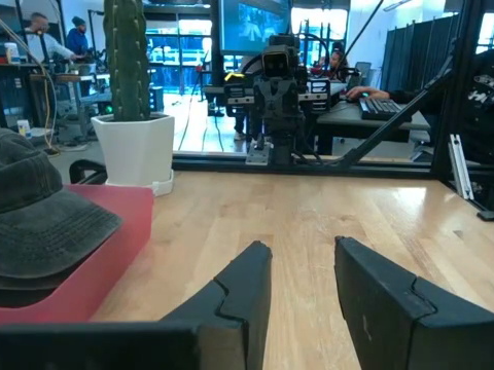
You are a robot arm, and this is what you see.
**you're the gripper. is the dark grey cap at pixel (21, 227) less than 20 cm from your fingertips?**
No.

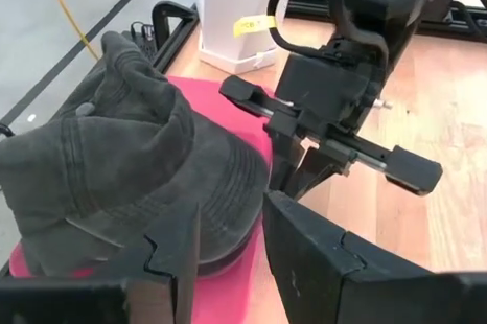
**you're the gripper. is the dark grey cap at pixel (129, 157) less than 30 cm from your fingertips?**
Yes.

